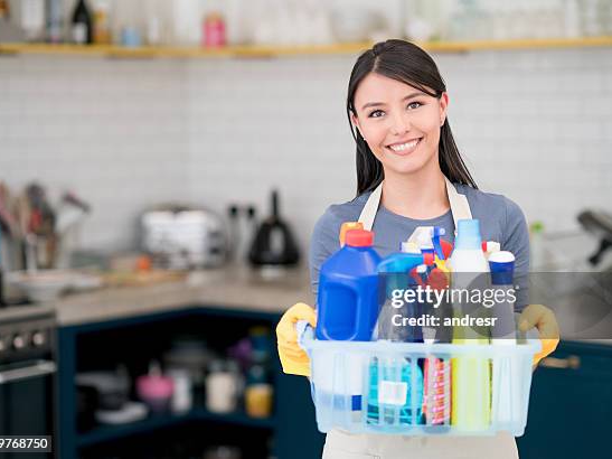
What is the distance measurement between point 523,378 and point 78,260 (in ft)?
12.1

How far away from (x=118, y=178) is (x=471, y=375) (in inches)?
159

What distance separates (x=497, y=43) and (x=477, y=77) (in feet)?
1.06

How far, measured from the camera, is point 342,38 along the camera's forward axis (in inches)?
208

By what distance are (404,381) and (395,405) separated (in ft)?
0.15

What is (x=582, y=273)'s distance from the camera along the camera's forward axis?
423 cm

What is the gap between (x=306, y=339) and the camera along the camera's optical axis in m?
2.02

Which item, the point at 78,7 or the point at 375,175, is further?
the point at 78,7

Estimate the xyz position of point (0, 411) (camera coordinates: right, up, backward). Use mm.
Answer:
(-1144, -681, -4351)

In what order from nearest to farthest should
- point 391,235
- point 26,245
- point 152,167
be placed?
point 391,235
point 26,245
point 152,167

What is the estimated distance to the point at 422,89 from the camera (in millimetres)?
2102

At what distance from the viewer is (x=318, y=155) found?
5.66 metres

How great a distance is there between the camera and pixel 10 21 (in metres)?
5.20

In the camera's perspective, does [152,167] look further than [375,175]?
Yes

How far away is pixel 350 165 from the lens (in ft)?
18.2

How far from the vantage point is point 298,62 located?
5.68 metres

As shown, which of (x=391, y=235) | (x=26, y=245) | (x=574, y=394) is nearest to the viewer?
(x=391, y=235)

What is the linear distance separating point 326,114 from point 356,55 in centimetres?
34

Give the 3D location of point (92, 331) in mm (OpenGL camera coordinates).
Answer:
(-937, -449, -5087)

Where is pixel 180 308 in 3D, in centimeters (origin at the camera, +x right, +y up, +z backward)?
(-55, -34, -507)

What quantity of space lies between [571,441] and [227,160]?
2.51 metres

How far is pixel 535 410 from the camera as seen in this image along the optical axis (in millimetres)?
4231
